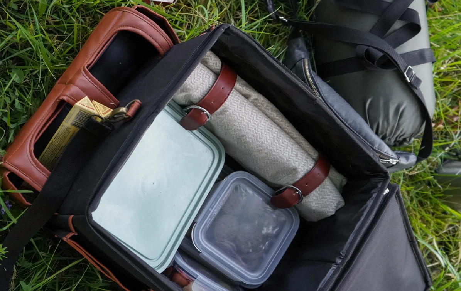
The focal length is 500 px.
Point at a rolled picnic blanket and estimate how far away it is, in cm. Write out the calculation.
Position in the image: (264, 140)
Endpoints: (192, 72), (337, 209)
Apparent size = √((337 - 192)² + (209 - 72)²) = 199 px
Actual size ≈ 28.8 cm
Depth = focal length × actual size / apparent size = 500 × 28.8 / 199 = 72.4 cm
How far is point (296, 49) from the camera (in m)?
0.844
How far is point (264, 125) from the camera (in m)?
0.710
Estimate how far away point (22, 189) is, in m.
0.660
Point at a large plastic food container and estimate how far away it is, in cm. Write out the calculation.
Position in the image: (160, 189)
Endpoints: (129, 247), (202, 127)
Apparent size = √((202 - 129)² + (247 - 127)²) = 140 px
Actual size ≈ 19.6 cm
Depth = focal length × actual size / apparent size = 500 × 19.6 / 140 = 70.0 cm
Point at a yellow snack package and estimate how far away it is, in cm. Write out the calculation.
Position in the image: (66, 132)
Endpoints: (43, 164), (90, 100)
Apparent size = √((90 - 43)² + (164 - 100)²) = 79 px
Actual size ≈ 10.3 cm
Depth = focal length × actual size / apparent size = 500 × 10.3 / 79 = 65.2 cm
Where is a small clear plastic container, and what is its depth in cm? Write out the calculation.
Position in the image: (244, 229)
Endpoints: (235, 172), (253, 287)
Apparent size = √((253 - 235)² + (287 - 172)²) = 116 px
Actual size ≈ 18.1 cm
Depth = focal length × actual size / apparent size = 500 × 18.1 / 116 = 78.0 cm
